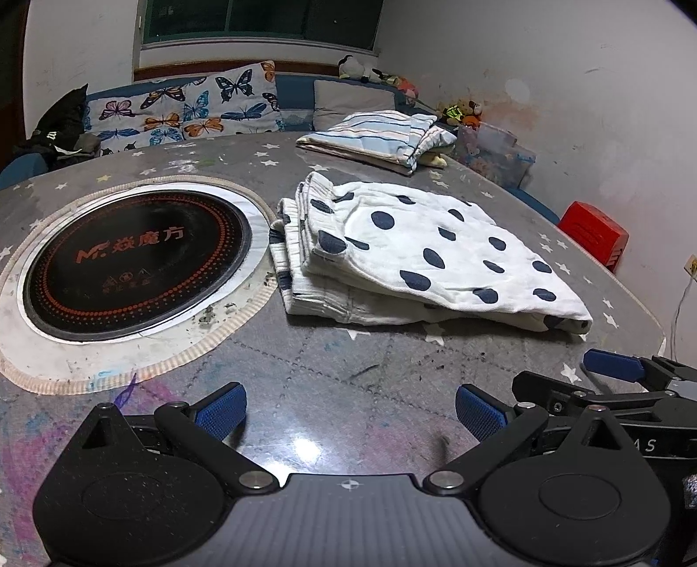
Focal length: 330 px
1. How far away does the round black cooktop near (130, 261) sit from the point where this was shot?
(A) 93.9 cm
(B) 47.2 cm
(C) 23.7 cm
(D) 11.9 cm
(C) 23.7 cm
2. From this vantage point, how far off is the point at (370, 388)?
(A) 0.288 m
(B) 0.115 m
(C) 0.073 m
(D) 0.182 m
(D) 0.182 m
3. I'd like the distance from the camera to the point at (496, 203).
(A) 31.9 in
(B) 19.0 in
(B) 19.0 in
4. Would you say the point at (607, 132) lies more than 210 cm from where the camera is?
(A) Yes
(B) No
(B) No
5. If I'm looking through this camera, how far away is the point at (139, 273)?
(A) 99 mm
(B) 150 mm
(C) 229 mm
(C) 229 mm
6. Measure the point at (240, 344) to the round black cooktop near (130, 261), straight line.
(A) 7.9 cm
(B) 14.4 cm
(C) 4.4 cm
(B) 14.4 cm
